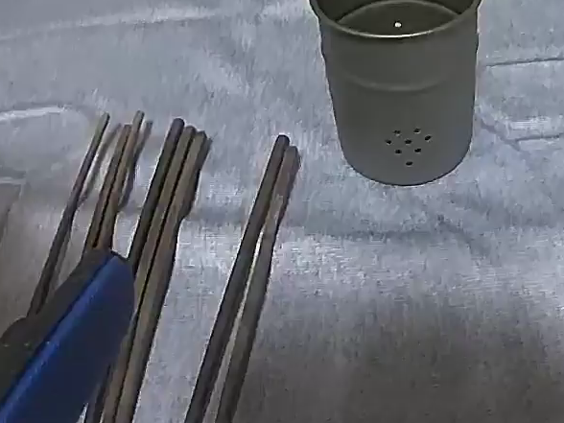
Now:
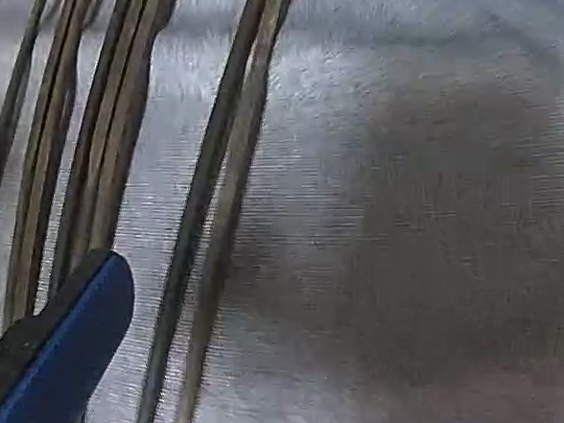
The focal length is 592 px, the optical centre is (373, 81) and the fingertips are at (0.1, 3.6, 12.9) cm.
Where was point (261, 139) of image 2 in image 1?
[266, 303]
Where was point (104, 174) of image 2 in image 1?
[140, 320]
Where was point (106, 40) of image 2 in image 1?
[141, 221]
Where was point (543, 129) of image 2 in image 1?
[476, 295]
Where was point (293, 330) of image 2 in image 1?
out of view
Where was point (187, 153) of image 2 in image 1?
[207, 311]
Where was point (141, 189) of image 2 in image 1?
[169, 335]
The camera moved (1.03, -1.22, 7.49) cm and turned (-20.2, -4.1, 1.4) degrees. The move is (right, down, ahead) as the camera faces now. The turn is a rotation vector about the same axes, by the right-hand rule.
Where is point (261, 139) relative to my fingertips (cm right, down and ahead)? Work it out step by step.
Match in image 1: (266, 303)
Lens distortion: too large to triangulate
Depth by eye: about 20.0 cm
Right of the camera = (x - centre x) * depth / focal length = (261 - 373) * 20.0 / 592 = -3.8 cm
Down from the camera = (y - centre y) * depth / focal length = (139 - 81) * 20.0 / 592 = 2.0 cm
From the fingertips = (right, down, depth) - fingertips = (-3.8, 2.0, 20.0) - (0.1, 3.6, 12.9) = (-3.9, -1.6, 7.1) cm
Between the fingers? no
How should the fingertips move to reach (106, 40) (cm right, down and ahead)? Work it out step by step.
Match in image 1: (141, 221)
Lens distortion: large, but it mostly cancels out here
With the camera's turn undone = (141, 221) rotated by (20.2, 4.1, -1.4) degrees = (194, 13)
Shift in x = 194 - 106 = 88 px
Pixels from centre = 194 - 373 = -179 px
Depth = (focal length * move right - pixels from centre * move ahead) / shift = (592 * 1.03 - (-179) * 7.49) / 88 = (609.76 - (-1340.71)) / 88 = 1950.47 / 88 = 22.2 cm
Right of the camera: about -10.8 cm
Down from the camera: about -1.7 cm
From the fingertips = (right, down, depth) - fingertips = (-10.8, -1.7, 22.2) - (0.1, 3.6, 12.9) = (-10.9, -5.3, 9.3) cm
Between the fingers? no
